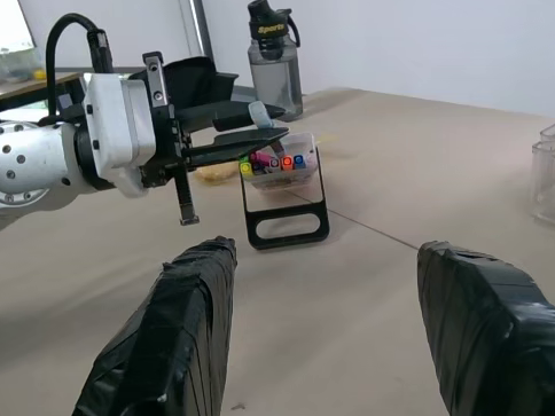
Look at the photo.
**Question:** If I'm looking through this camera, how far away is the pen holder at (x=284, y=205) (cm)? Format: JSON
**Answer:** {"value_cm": 44.4}

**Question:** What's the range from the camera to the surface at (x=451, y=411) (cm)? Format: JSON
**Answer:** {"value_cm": 7.9}

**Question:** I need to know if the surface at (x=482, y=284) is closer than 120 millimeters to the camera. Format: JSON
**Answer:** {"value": true}

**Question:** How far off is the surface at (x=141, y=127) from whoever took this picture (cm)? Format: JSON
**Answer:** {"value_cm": 28.2}

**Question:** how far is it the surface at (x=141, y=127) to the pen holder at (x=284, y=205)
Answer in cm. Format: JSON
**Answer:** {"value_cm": 19.3}

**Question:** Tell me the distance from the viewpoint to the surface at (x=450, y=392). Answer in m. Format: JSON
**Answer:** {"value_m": 0.078}

